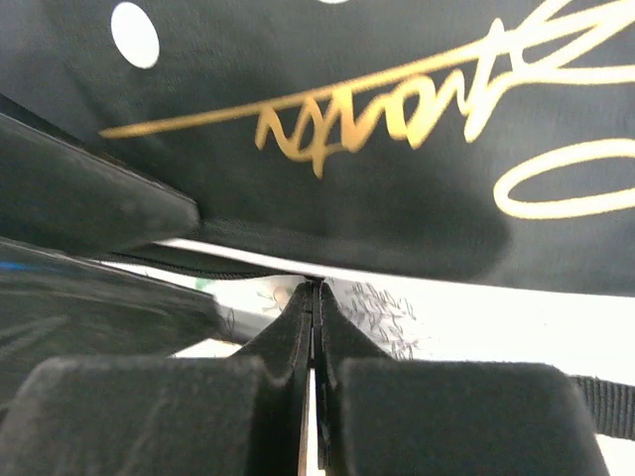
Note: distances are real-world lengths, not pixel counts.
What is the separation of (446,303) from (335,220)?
1.92 inches

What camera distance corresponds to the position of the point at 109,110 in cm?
12.9

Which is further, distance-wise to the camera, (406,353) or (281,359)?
(406,353)

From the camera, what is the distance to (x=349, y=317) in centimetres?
14.7

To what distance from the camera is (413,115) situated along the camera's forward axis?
103mm

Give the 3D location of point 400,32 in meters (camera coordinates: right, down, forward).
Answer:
(0.020, -0.051, 0.095)

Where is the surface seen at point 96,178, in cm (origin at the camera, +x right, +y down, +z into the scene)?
(-6.7, -1.9, 11.8)

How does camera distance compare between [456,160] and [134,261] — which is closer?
[456,160]

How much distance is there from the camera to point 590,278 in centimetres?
11.9

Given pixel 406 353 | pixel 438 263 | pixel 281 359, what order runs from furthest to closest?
pixel 406 353 > pixel 438 263 > pixel 281 359

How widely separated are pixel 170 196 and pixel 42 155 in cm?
3.7

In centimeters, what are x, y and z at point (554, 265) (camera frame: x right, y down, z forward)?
(7.3, 0.7, 12.0)

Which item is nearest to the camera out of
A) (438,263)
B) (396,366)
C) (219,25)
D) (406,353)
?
(396,366)

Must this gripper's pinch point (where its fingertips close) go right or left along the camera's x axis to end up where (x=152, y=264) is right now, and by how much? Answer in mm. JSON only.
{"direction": "left", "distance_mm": 63}

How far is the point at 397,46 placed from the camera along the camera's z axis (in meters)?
0.096

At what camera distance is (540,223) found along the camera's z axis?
0.370 ft

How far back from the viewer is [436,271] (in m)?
0.128

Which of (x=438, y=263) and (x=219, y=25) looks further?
(x=438, y=263)

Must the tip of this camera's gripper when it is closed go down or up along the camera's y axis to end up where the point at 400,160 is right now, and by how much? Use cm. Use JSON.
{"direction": "up", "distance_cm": 4.2}

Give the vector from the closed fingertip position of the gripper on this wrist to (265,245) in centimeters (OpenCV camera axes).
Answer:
(-1.7, -1.8, -1.2)

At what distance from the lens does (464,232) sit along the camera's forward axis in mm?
118

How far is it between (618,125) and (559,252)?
4.0cm

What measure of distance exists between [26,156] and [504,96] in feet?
0.421

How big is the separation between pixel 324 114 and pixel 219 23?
0.038m

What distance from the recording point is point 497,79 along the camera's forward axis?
0.310 ft

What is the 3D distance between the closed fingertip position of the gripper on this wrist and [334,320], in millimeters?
46

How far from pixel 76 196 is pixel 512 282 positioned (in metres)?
0.140
